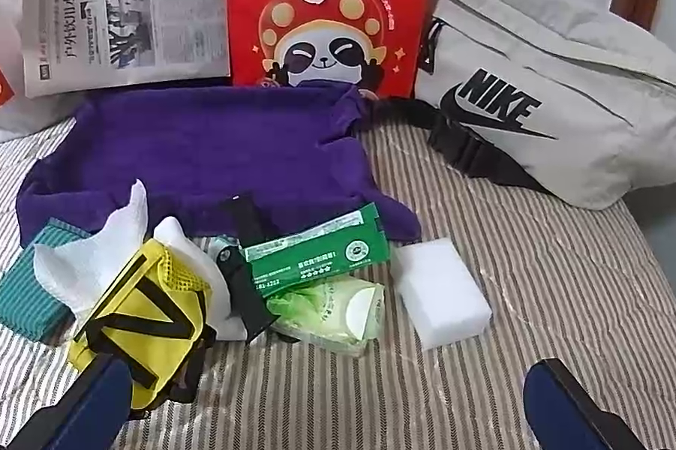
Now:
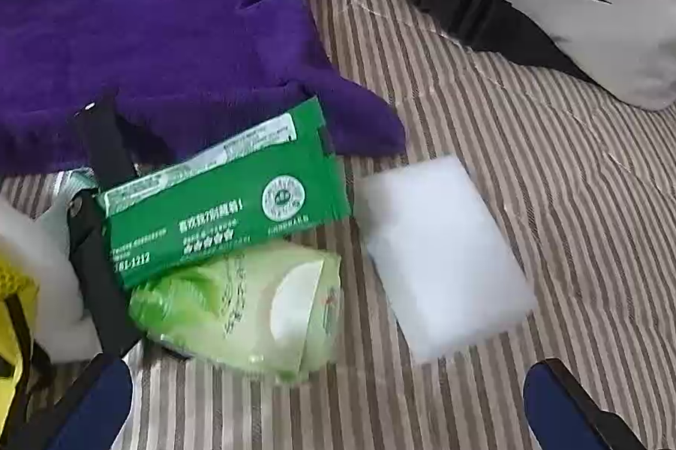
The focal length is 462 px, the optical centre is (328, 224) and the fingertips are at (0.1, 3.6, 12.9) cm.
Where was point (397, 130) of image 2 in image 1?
[416, 227]
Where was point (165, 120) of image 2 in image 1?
[278, 211]
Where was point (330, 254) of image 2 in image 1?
[379, 284]
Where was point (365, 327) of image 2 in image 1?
[396, 330]
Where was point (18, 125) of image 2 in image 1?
[183, 203]
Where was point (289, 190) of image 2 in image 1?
[360, 247]
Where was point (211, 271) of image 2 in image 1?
[314, 290]
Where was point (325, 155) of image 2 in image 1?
[379, 231]
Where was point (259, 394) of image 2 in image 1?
[335, 360]
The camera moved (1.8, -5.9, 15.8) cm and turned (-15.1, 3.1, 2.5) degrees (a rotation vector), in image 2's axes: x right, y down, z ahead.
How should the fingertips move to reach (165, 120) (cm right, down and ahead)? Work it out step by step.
Same point in image 1: (278, 211)
Lens distortion: too large to triangulate
Depth by eye: about 21.5 cm
Right of the camera: about -8.1 cm
Down from the camera: about -5.2 cm
From the fingertips = (right, down, depth) - fingertips = (-8.1, -5.2, 21.5) - (0.1, 3.6, 12.9) = (-8.2, -8.8, 8.6) cm
Would closing now pinch that exact spot? no
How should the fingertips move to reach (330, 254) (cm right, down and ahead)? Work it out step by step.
Same point in image 1: (379, 284)
Lens distortion: small
With the camera's turn undone = (379, 284) rotated by (15.1, -3.1, -2.5) degrees = (354, 160)
Parallax in y = 160 - 254 = -94 px
Pixels from centre = 160 - 224 = -64 px
Depth = (focal length * move down - pixels from centre * move ahead) / parallax = (462 * (-5.9) - (-64) * 15.8) / (-94) = (-2725.8 - (-1011.2)) / (-94) = -1714.6 / (-94) = 18.2 cm
Right of the camera = (x - centre x) * depth / focal length = (330 - 328) * 18.2 / 462 = 0.1 cm
Down from the camera = (y - centre y) * depth / focal length = (254 - 224) * 18.2 / 462 = 1.2 cm
From the fingertips = (right, down, depth) - fingertips = (0.1, 1.2, 18.2) - (0.1, 3.6, 12.9) = (0.0, -2.4, 5.3) cm
Would closing now pinch that exact spot? no
